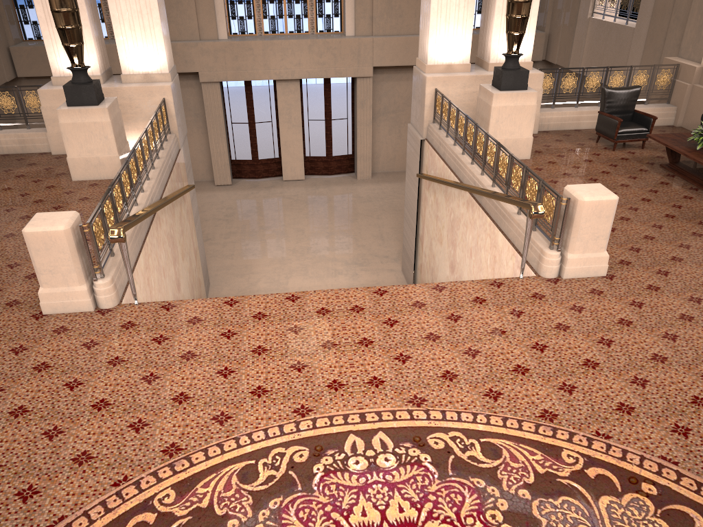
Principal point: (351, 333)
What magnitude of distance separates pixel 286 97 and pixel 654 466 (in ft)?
47.5

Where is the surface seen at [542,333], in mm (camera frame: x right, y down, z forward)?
(1612, 8, 5099)

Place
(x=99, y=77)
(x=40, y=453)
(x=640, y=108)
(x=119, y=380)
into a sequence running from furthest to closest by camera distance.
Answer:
(x=640, y=108)
(x=99, y=77)
(x=119, y=380)
(x=40, y=453)

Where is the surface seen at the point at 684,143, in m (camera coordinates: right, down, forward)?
(4.50, -2.56, 8.18)

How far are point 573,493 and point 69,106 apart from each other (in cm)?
784

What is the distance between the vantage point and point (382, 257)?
13.1m

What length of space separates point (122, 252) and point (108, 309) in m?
0.59

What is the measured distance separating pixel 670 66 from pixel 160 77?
8.72 metres

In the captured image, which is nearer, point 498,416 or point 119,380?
point 498,416

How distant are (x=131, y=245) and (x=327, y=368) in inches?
111

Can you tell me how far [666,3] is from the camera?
36.9ft

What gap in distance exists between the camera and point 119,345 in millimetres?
5007

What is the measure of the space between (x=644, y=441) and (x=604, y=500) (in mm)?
658

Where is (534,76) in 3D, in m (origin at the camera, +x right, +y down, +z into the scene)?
(2.95, -4.14, 9.76)

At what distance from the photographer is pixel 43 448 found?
4.00m

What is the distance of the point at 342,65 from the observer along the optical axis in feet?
50.9

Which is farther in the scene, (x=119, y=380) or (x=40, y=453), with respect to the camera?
(x=119, y=380)

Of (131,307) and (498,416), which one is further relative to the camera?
(131,307)

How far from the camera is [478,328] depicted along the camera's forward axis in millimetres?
5180

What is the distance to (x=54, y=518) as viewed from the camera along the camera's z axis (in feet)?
11.5

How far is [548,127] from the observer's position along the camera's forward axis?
1037 cm

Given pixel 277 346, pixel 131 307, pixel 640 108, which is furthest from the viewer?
pixel 640 108

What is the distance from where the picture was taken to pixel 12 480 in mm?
3763
